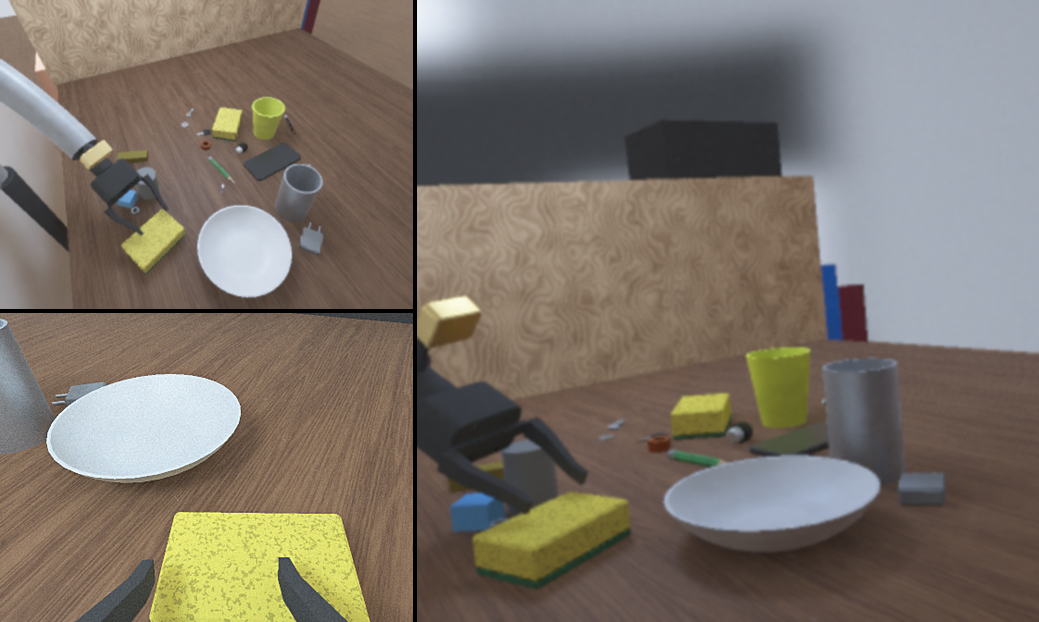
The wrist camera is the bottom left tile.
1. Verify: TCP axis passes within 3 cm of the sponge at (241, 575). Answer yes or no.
yes
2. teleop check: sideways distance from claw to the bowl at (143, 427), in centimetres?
Estimate: 8.7 cm to the left.
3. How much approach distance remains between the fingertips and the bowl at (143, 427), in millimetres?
Roughly 186 mm ahead of the tips.
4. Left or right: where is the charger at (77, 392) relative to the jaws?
Looks like left.
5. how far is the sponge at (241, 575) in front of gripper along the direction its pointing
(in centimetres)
0.9 cm forward.
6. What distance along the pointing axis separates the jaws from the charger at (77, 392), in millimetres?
The charger at (77, 392) is 237 mm ahead.
